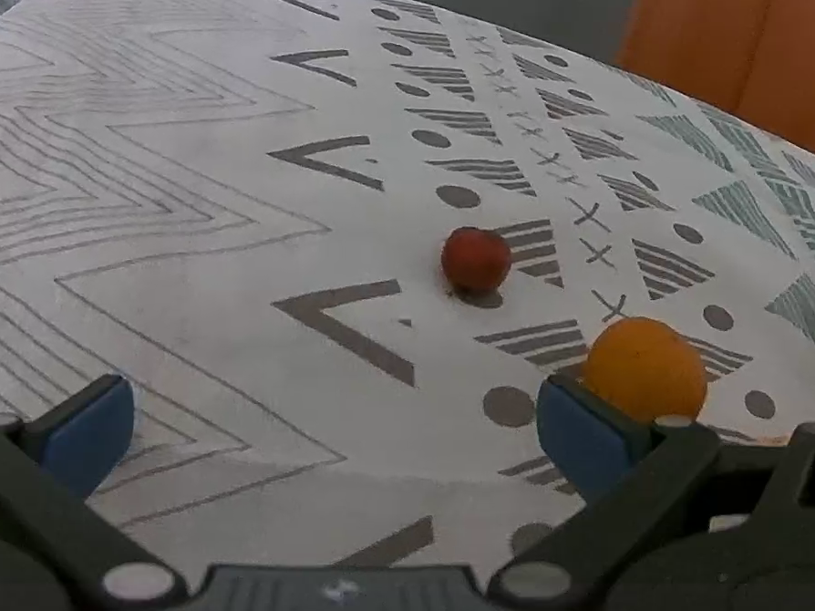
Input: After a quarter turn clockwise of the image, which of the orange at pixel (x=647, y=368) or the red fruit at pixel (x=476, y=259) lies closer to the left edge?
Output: the orange
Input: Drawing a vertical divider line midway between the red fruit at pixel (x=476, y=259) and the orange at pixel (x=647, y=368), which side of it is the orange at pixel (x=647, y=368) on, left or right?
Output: right
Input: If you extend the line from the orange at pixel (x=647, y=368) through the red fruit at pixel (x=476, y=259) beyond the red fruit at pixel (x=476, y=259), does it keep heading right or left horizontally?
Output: left
